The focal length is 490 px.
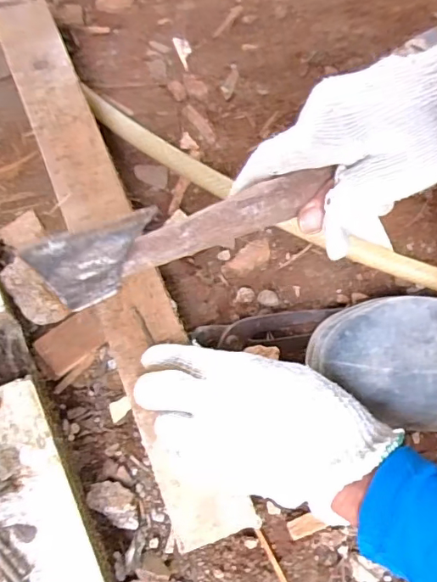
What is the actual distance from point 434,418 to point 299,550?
139 mm

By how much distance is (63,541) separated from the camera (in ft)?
1.012

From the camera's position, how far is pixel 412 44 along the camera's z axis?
0.545m

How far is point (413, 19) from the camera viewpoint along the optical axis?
23.32 inches

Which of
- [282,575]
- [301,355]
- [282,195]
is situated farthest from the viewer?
[301,355]

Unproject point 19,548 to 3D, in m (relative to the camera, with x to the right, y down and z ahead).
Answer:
(-0.126, 0.163, 0.305)

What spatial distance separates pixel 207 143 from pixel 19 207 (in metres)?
0.192

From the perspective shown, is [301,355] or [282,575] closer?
[282,575]

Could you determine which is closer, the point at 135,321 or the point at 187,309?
the point at 135,321

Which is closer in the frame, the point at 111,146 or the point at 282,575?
the point at 282,575

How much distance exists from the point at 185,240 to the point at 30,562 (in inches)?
8.84

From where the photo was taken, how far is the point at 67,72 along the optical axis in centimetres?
47.3

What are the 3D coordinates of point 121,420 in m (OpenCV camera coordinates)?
(-0.077, 0.104, 0.388)

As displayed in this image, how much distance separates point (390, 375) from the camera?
359mm

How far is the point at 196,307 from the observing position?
1.373 feet

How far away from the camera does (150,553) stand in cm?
34.3

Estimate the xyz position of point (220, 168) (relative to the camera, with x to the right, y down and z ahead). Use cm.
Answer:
(0.2, -12.1, 49.7)

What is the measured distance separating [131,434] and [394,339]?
22.0 centimetres

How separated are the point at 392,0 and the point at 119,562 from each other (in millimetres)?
665

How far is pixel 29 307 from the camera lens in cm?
39.7

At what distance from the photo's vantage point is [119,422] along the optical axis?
1.271ft

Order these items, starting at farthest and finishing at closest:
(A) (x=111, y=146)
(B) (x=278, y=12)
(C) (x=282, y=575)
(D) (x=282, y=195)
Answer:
(B) (x=278, y=12) → (A) (x=111, y=146) → (C) (x=282, y=575) → (D) (x=282, y=195)

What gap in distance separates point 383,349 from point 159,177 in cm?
26.6
